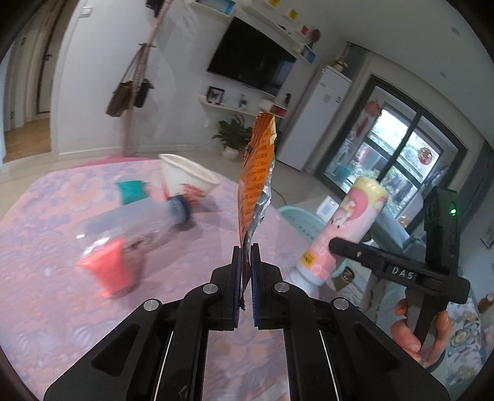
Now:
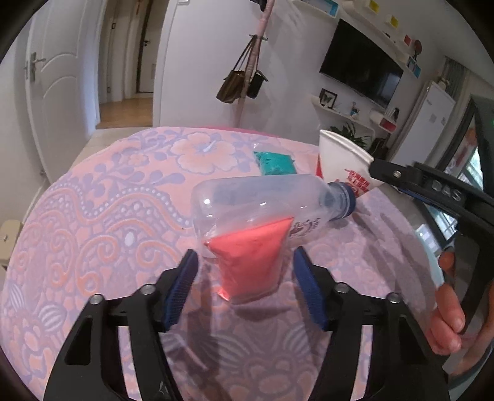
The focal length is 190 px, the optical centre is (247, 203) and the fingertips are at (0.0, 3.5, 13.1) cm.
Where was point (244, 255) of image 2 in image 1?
[99, 268]
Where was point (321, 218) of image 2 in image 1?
[158, 229]
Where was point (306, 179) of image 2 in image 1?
[142, 204]
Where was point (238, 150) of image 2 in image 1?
[106, 182]
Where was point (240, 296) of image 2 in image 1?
[115, 293]
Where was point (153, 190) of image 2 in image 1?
[54, 232]
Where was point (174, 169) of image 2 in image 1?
[64, 211]
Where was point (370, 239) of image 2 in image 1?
[218, 232]
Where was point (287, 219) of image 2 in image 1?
[119, 240]
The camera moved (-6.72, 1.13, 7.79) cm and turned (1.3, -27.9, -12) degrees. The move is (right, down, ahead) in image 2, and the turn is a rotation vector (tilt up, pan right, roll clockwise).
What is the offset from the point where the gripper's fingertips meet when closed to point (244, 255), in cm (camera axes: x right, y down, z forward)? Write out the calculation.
Same point in image 1: (99, 268)
Lens distortion: too large to triangulate
Depth by eye ≈ 9.9 cm
Right of the camera = (x - centre x) * depth / focal length = (244 - 247) * 9.9 / 190 = -0.2 cm
Down from the camera = (y - centre y) * depth / focal length = (255 - 203) * 9.9 / 190 = 2.7 cm
From the fingertips = (right, down, depth) - fingertips = (-0.2, 2.7, 9.9) - (0.0, 3.5, 13.1) = (-0.2, -0.8, -3.2) cm
If I closed now, would that point be between the fingertips? maybe
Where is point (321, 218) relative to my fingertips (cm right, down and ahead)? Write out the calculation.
Same point in image 1: (158, 229)
Lens distortion: too large to triangulate
Depth by eye ≈ 14.3 cm
Right of the camera ≈ 5.9 cm
Down from the camera ≈ 1.2 cm
From the fingertips = (right, down, depth) - fingertips = (5.9, 1.2, 14.3) - (0.0, 3.5, 13.1) = (5.9, -2.3, 1.2) cm
If I closed now, would that point be between the fingertips? no
